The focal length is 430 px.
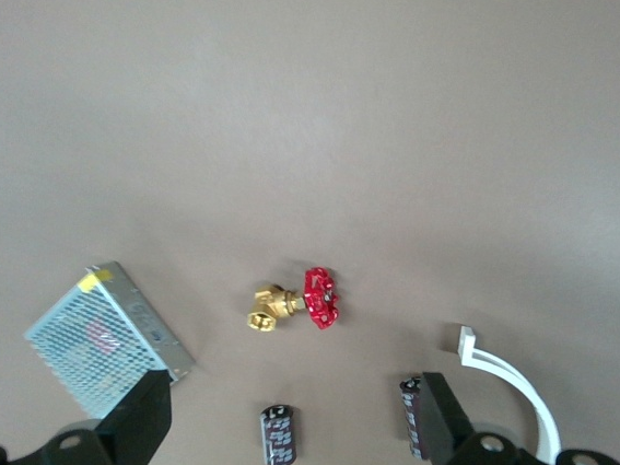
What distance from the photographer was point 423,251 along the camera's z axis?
0.361 metres

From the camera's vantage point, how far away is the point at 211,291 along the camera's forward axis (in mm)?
403

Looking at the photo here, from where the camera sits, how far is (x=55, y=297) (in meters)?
0.437

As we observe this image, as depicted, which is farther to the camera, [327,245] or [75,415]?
[75,415]

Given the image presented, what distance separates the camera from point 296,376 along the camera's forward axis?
39.6 centimetres

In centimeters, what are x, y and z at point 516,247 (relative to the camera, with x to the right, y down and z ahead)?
(17.2, 1.3, 34.7)

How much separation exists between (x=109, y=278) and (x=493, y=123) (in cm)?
36.5

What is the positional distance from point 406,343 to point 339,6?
295mm

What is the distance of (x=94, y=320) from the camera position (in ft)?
1.277

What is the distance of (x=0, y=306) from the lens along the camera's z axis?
1.480 feet

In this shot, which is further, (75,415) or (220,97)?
(75,415)

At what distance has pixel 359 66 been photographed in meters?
0.356

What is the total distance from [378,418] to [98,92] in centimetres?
40.1

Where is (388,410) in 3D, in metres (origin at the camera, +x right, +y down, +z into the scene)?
(0.072, 0.163, 0.383)

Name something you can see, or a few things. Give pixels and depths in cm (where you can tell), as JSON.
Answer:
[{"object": "white curved bracket", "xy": [514, 379], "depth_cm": 33.3}, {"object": "metal mesh box", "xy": [106, 338]}, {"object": "dark capacitor", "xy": [278, 436], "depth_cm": 37.7}, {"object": "red handwheel", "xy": [320, 298], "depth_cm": 33.8}]

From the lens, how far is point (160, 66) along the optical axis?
0.389 m

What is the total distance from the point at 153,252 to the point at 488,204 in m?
0.308

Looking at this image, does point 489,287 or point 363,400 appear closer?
point 489,287
